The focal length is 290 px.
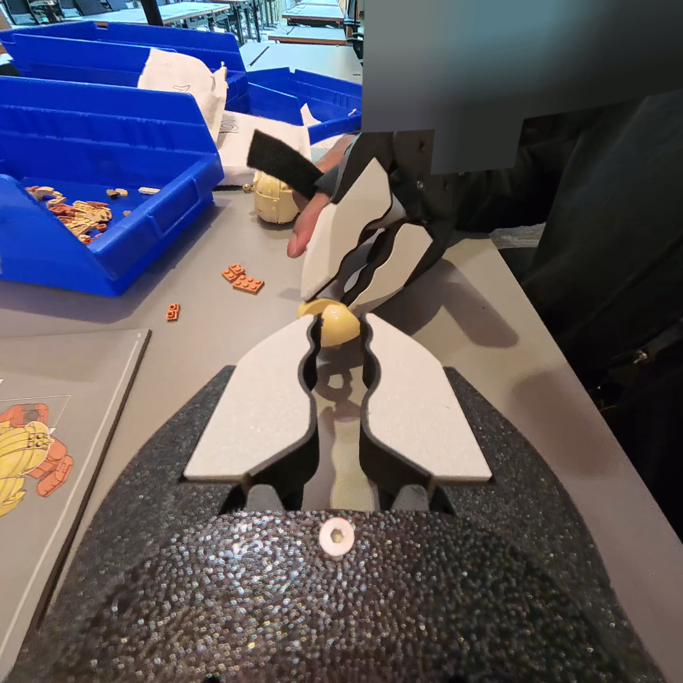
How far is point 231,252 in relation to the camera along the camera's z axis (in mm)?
296

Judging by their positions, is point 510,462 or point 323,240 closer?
point 510,462

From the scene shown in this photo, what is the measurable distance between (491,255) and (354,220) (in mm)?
207

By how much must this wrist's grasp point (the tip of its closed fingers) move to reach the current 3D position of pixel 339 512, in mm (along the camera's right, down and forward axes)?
(0, 102, 10)

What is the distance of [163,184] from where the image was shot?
35.9 cm

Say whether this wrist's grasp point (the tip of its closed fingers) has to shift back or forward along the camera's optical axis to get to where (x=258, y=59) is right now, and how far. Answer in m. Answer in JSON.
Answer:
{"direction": "forward", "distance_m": 1.410}

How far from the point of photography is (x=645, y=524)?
0.505 ft

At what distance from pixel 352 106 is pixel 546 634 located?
36.76 inches

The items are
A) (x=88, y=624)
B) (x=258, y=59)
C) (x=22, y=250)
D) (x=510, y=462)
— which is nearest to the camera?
(x=88, y=624)

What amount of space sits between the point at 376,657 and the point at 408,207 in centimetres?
21.5

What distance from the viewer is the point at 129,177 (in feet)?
1.175

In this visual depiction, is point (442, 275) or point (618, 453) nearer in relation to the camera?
point (618, 453)

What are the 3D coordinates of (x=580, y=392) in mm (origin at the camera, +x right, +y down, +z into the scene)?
(169, 36, 203)

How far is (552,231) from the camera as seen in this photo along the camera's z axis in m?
0.260

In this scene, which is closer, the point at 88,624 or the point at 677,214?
the point at 88,624

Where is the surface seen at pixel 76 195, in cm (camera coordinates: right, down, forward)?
(-32.6, -18.0, 35.3)

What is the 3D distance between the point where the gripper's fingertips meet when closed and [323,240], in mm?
53

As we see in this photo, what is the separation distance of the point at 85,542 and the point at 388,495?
0.448ft

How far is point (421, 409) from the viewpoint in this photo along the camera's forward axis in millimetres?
79

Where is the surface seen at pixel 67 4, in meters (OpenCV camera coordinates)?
(-3.344, -4.108, 3.496)

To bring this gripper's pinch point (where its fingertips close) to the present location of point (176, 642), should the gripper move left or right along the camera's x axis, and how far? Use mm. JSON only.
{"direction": "left", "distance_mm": 21}

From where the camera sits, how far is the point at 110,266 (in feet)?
0.704

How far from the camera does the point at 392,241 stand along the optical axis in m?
0.188

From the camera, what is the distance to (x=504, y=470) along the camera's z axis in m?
0.064

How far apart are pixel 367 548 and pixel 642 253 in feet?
0.796

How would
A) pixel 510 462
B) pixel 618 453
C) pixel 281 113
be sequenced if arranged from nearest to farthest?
pixel 510 462 → pixel 618 453 → pixel 281 113

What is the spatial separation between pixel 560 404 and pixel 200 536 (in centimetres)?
23.0
